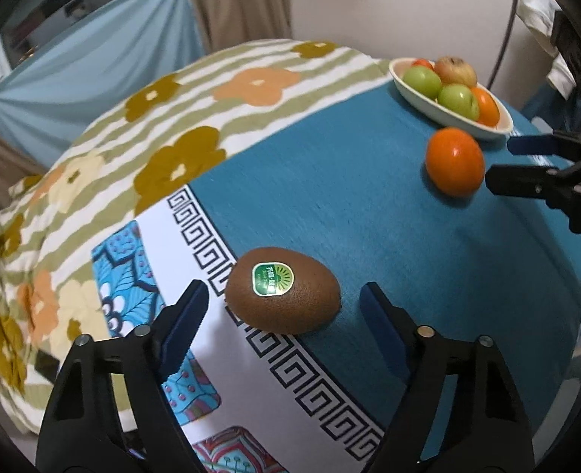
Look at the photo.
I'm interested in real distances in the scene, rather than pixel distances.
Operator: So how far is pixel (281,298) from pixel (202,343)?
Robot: 7.1 centimeters
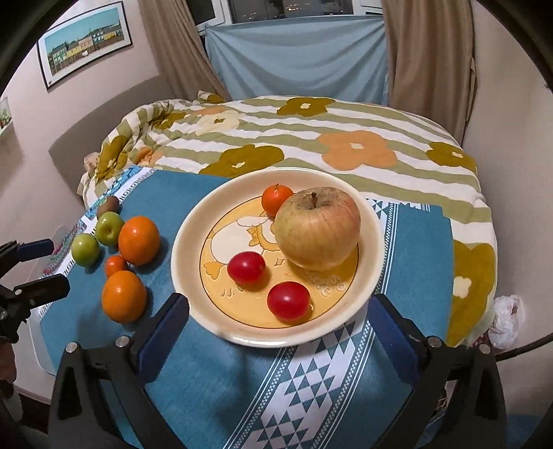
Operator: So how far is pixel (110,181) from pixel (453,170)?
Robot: 147.1 centimeters
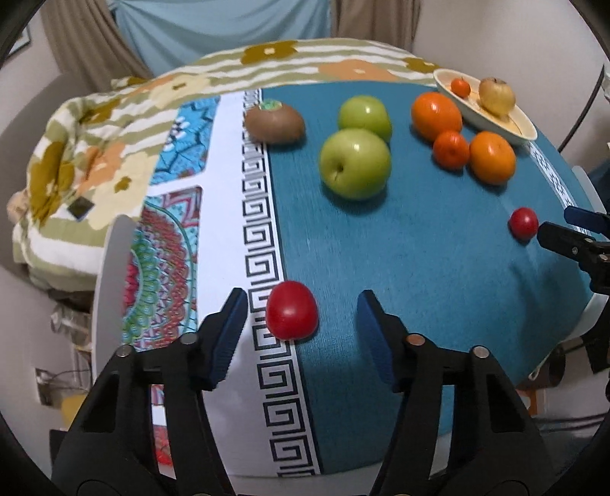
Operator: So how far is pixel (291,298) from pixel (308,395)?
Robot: 6.1 centimeters
